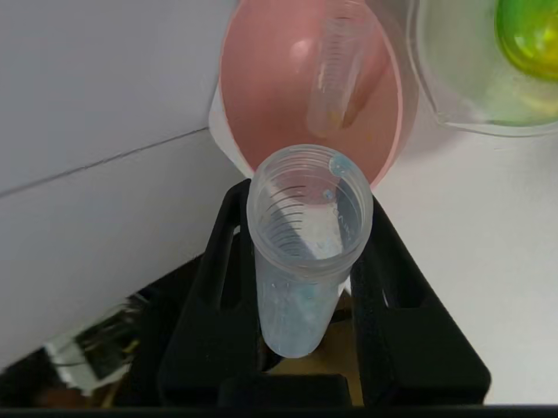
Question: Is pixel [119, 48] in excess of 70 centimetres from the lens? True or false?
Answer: False

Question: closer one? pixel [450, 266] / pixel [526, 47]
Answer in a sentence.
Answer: Pixel [526, 47] sits closer.

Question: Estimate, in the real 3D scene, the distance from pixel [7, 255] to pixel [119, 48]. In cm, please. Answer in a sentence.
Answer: It's about 23.4 centimetres.

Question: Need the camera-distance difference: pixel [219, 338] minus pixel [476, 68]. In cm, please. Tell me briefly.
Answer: Something like -16.1 centimetres.

